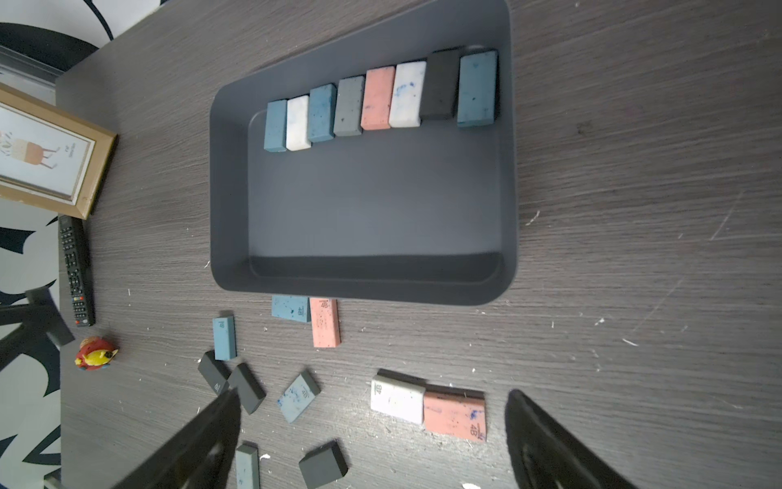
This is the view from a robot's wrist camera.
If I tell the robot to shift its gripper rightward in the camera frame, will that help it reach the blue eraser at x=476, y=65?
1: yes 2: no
1: yes
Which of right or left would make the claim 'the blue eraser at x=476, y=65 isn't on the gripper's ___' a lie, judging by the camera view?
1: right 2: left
1: right
